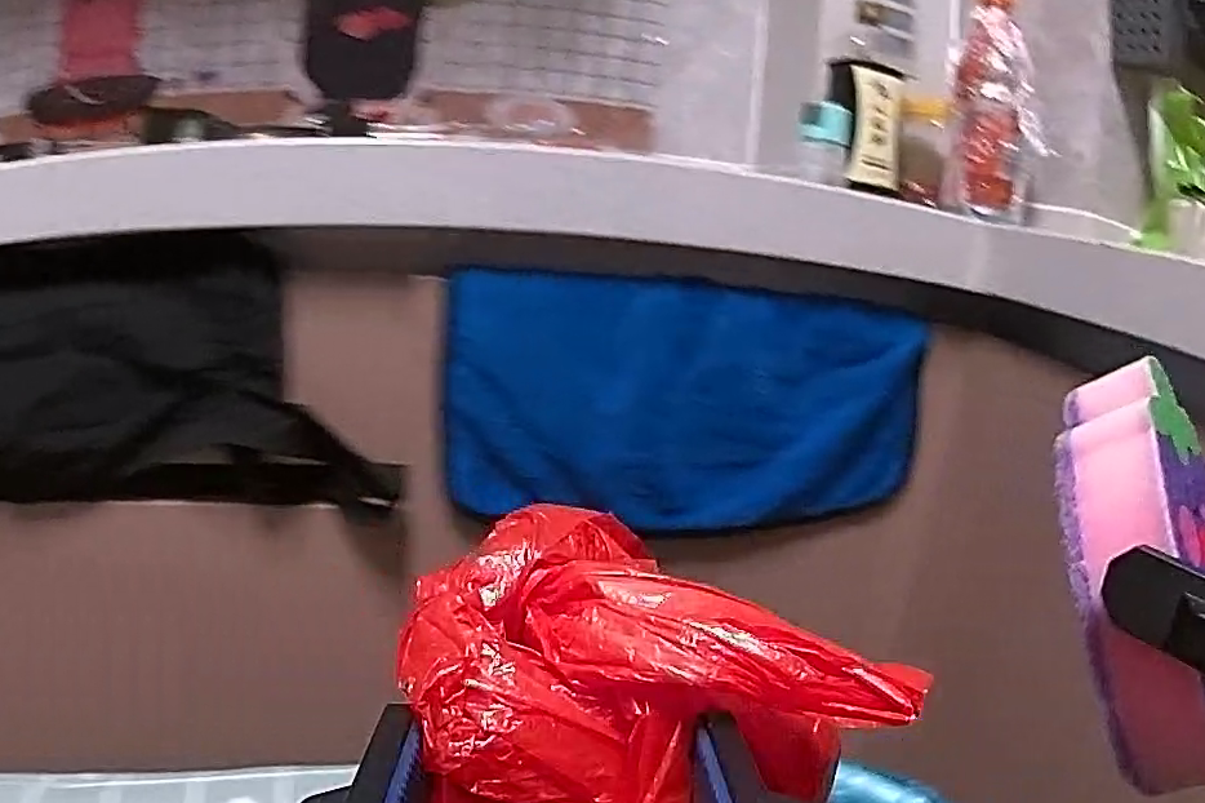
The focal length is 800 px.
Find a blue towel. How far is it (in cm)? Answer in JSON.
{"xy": [683, 424], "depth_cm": 52.6}
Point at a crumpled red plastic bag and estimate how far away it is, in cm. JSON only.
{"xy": [617, 681], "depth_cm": 11.1}
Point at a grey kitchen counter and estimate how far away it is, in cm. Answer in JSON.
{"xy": [426, 203], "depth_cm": 43.8}
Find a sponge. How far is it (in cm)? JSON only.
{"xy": [1123, 491], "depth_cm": 14.3}
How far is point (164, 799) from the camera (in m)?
0.355
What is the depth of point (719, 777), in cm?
9.6
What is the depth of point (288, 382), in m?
0.488
